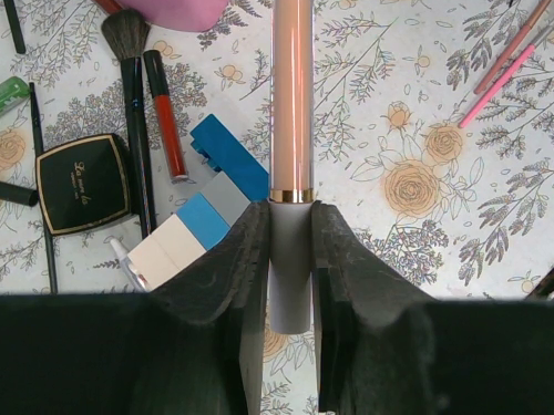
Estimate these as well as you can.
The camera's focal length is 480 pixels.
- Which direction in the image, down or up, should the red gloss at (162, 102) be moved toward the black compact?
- down
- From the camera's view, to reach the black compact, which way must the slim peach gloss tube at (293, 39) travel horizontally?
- left
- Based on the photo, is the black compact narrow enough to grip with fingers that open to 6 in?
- yes
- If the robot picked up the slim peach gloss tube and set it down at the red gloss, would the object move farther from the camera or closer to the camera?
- farther
